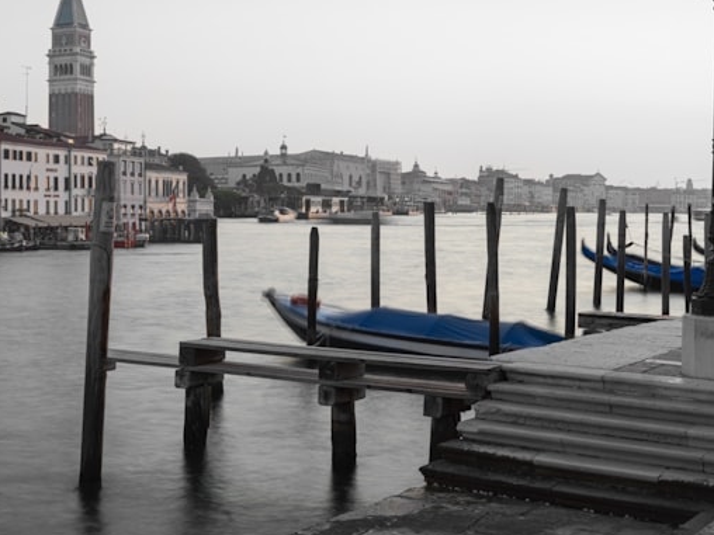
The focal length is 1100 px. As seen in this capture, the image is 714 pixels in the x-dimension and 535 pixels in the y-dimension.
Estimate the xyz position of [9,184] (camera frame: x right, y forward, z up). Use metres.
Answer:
(-22.45, 69.00, 5.32)

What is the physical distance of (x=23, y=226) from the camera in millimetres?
68503

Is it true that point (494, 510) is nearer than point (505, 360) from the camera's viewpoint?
Yes

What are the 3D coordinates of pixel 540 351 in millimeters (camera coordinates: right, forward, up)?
(1325, 8213, -609)

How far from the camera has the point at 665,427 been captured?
6.46m

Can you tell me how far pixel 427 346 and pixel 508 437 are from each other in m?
7.54

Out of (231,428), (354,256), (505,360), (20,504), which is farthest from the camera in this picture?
(354,256)

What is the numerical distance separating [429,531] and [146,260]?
52340mm

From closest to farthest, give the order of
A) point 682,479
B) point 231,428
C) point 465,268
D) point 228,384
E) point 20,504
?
point 682,479, point 20,504, point 231,428, point 228,384, point 465,268

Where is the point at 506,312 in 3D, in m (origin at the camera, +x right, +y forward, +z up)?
(3.97, 30.00, -1.19)

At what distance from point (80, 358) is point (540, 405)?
14.4 meters

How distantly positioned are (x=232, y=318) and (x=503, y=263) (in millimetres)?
33125

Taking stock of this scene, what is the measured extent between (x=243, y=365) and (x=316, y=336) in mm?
6223

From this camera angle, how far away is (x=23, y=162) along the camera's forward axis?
2758 inches

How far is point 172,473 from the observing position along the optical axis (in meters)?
10.4

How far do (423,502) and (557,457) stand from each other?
823mm

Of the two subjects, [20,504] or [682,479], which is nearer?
[682,479]

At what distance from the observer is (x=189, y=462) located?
10628 mm

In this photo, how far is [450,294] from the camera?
128ft

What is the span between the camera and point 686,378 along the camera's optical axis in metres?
6.93

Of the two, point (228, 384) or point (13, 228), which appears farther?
point (13, 228)

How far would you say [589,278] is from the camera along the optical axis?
44.9 metres

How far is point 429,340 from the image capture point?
47.7 feet
